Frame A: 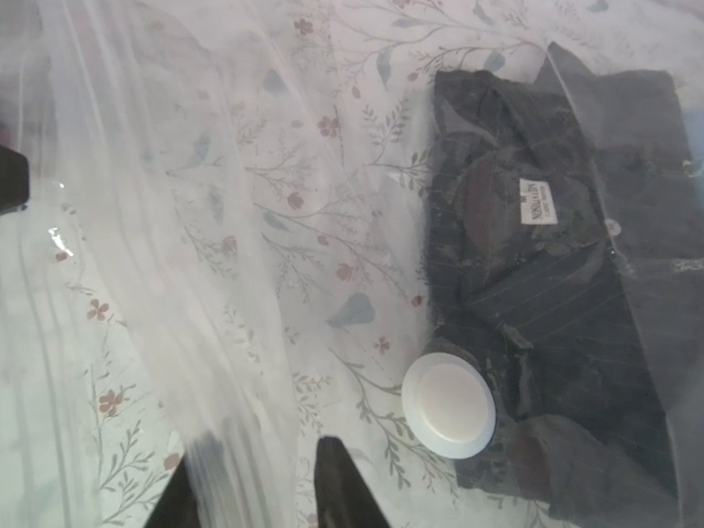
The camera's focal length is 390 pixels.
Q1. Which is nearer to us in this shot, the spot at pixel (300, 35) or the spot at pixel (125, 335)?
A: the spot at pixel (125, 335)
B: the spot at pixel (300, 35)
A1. A

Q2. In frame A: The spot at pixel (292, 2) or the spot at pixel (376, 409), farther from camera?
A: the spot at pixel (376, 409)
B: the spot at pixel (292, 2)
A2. B

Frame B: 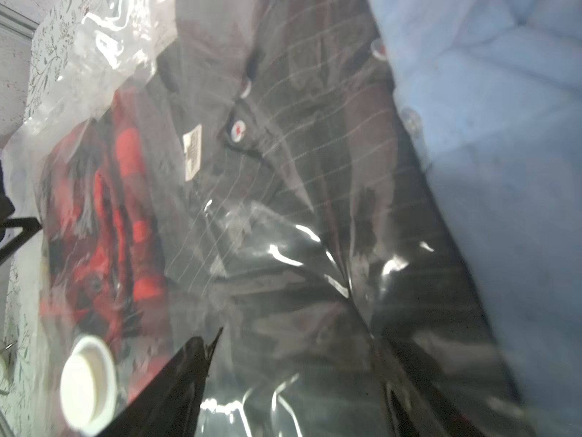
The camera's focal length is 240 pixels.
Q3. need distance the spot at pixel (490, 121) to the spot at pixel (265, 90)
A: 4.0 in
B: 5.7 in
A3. A

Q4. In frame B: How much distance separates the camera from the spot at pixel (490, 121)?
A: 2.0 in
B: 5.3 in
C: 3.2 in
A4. C

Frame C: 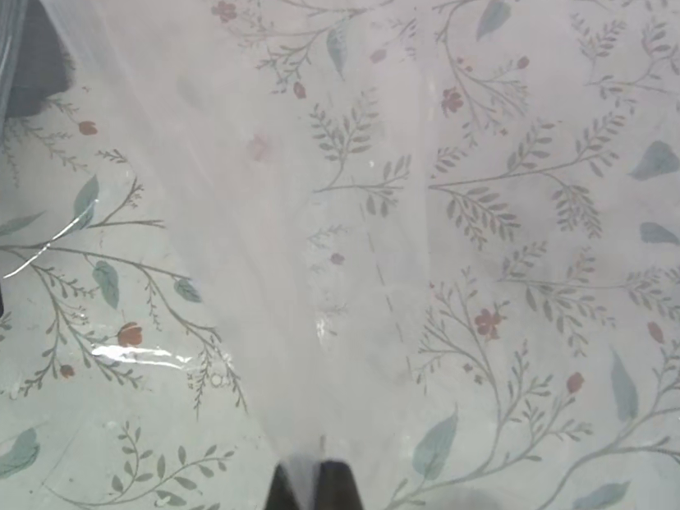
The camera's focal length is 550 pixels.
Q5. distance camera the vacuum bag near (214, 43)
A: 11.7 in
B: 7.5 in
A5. A

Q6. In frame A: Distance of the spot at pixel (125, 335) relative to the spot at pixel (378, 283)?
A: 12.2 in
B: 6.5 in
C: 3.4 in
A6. B

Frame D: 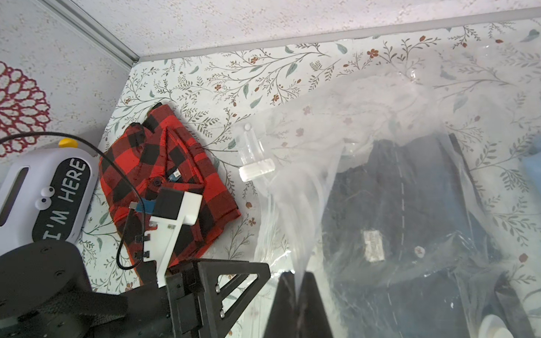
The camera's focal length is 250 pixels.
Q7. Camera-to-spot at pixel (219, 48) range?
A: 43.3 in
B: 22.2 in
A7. B

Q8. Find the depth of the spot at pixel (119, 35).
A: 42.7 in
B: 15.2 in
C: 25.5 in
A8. C

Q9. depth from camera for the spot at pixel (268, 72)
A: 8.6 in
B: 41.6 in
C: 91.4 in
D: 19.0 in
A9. D

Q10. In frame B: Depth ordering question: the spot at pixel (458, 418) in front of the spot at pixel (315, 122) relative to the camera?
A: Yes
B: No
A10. A

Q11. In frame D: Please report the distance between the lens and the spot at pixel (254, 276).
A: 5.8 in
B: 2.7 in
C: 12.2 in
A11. C

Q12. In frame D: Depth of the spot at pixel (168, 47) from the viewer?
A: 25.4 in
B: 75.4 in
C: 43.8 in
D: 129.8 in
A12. A

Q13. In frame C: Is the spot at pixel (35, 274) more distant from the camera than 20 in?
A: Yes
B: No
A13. B

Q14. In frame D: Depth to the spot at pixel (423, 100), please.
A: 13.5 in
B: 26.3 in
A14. A

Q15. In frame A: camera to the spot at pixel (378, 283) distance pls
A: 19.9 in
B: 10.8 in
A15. B

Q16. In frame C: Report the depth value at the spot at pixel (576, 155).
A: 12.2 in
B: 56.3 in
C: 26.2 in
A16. A

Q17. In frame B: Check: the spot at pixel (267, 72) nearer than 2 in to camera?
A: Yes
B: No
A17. B

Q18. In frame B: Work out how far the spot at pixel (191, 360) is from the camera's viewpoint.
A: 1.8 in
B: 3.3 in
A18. B

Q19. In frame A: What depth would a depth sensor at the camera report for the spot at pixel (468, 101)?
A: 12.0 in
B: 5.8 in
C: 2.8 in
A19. A

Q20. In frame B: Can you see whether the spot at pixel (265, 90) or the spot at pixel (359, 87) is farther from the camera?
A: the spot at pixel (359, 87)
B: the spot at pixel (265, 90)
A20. B

